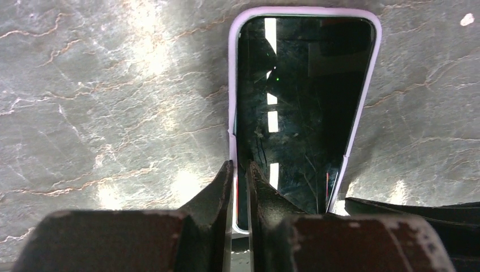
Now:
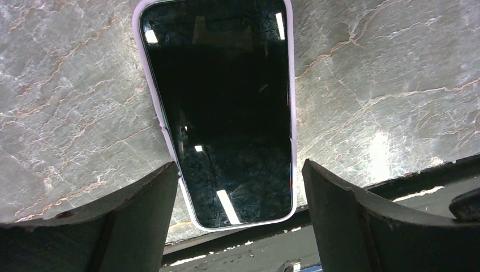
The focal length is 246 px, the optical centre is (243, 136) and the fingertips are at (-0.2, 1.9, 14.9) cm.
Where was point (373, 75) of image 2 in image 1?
[431, 117]
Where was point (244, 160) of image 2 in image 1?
[297, 171]
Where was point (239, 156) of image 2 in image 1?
[294, 166]
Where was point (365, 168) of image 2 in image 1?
[393, 197]
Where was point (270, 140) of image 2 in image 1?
[325, 155]
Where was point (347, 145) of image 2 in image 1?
[386, 174]
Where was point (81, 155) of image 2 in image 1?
[143, 139]
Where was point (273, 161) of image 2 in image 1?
[323, 174]
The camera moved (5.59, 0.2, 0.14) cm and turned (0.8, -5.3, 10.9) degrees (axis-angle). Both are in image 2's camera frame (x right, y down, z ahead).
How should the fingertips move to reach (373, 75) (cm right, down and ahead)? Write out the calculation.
Same point in image 1: (431, 117)
Lens distortion: small
With the camera's turn undone = (431, 117) rotated by (-0.8, 5.3, -10.9) degrees = (462, 79)
Disparity in x = 462 - 373 = 89 px
Pixels from centre = 462 - 243 = 219 px
Depth = (focal length * move right - pixels from centre * move ahead) / disparity = (246 * 5.59 - 219 * 0.14) / 89 = (1375.14 - 30.66) / 89 = 1344.48 / 89 = 15.1 cm
Right of the camera = (x - centre x) * depth / focal length = (373 - 243) * 15.1 / 246 = 8.0 cm
Down from the camera = (y - centre y) * depth / focal length = (75 - 136) * 15.1 / 246 = -3.7 cm
Offset = (right, down, depth) - fingertips = (8.0, -3.7, 15.1) - (-0.2, 1.9, 14.9) = (8.2, -5.6, 0.2) cm
Is that point where the fingertips would close? no
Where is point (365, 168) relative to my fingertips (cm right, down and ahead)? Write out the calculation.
Same point in image 1: (393, 197)
Lens distortion: small
With the camera's turn undone = (393, 197) rotated by (-0.8, 5.3, -10.9) degrees = (437, 171)
Disparity in x = 437 - 365 = 72 px
Pixels from centre = 437 - 243 = 194 px
Depth = (focal length * move right - pixels from centre * move ahead) / disparity = (246 * 5.59 - 194 * 0.14) / 72 = (1375.14 - 27.16) / 72 = 1347.98 / 72 = 18.7 cm
Right of the camera = (x - centre x) * depth / focal length = (365 - 243) * 18.7 / 246 = 9.3 cm
Down from the camera = (y - centre y) * depth / focal length = (168 - 136) * 18.7 / 246 = 2.4 cm
Offset = (right, down, depth) - fingertips = (9.3, 2.4, 18.7) - (-0.2, 1.9, 14.9) = (9.5, 0.5, 3.8) cm
Is that point where the fingertips would close? no
